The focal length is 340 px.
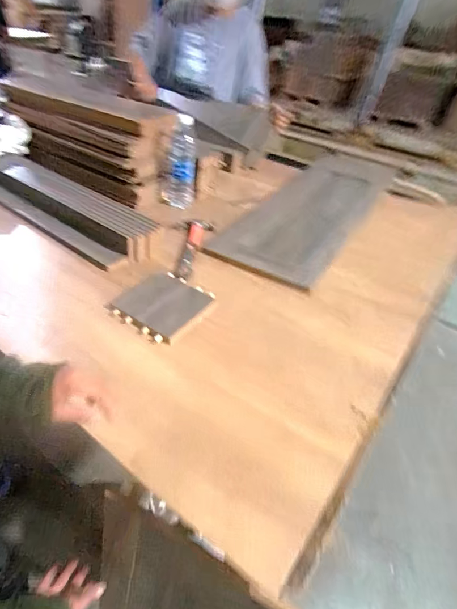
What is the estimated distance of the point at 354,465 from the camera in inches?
17.60

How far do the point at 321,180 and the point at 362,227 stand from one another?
1.101 feet

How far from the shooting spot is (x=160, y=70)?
1.51 meters

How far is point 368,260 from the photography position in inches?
36.99

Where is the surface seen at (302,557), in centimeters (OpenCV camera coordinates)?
(7.7, 27.6, 34.9)

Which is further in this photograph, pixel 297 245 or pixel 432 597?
pixel 432 597

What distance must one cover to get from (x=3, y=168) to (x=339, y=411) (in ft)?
3.60

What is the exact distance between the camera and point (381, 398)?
55.8 centimetres

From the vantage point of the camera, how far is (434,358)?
81.78 inches

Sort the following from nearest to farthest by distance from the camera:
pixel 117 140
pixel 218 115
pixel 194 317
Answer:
1. pixel 194 317
2. pixel 117 140
3. pixel 218 115

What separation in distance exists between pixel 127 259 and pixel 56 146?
549 millimetres

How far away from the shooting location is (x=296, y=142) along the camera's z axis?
2567mm

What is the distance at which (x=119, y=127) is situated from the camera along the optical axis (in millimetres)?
948

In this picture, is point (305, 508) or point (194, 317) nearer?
point (305, 508)

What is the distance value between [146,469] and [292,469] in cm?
18.8

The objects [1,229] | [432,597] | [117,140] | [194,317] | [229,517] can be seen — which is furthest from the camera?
[432,597]

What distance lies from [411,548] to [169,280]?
1353mm

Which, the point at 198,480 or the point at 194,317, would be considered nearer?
the point at 198,480

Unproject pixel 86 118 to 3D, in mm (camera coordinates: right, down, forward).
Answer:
(-417, -517, 977)

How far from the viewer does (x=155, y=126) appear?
0.96 meters

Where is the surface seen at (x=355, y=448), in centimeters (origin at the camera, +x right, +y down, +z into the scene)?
(16.4, 19.9, 46.7)

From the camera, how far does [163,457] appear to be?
1.357 feet

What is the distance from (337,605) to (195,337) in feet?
3.67
